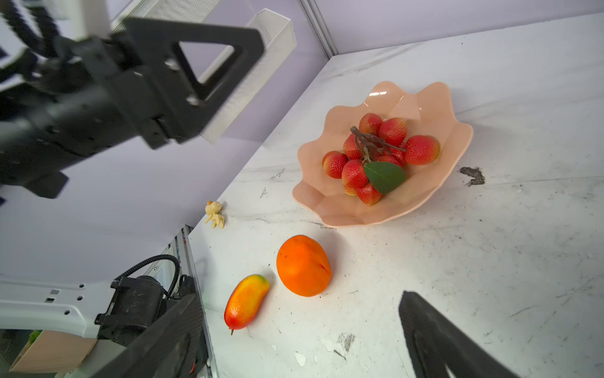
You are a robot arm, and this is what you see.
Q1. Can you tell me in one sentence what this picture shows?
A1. A gripper's view of a white marbled tabletop with a scalloped pink bowl of red and yellow fruit, plus an orange and a mango lying outside the bowl.

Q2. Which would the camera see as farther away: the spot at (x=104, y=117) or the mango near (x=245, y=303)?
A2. the mango near (x=245, y=303)

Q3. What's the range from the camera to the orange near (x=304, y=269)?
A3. around 267 millimeters

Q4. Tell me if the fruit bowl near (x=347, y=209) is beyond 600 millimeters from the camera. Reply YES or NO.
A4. NO

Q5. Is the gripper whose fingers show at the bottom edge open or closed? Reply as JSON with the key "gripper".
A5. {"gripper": "open"}

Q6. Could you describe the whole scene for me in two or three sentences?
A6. A white, marble-patterned table holds a peach-pink bowl with wavy edges, filled with small red-and-yellow fruits and a green leaf. An orange fruit, a red-and-yellow mango and a small pale yellow item sit on the table nearby. Black robotic parts reach in from the upper left, more equipment is at the lower left, and two dark gripper fingers show at the bottom.

